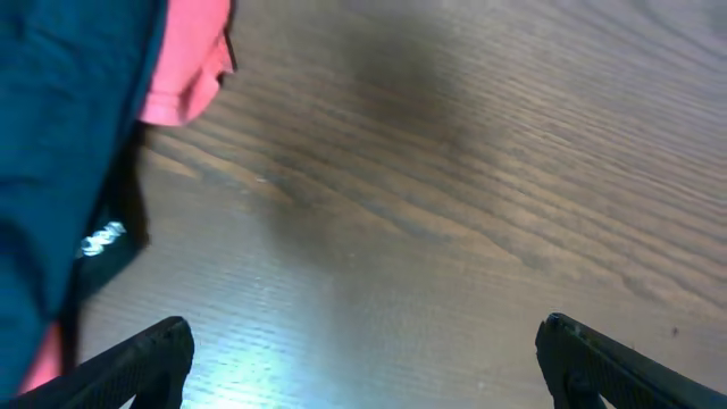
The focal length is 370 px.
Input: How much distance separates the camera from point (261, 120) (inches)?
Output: About 9.4in
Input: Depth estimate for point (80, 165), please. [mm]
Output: About 177mm
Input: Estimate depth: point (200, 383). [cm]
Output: About 21.4cm
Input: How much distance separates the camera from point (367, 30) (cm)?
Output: About 26.0cm
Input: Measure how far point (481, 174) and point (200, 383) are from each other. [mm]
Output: About 222mm
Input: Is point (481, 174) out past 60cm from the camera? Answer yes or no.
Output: No
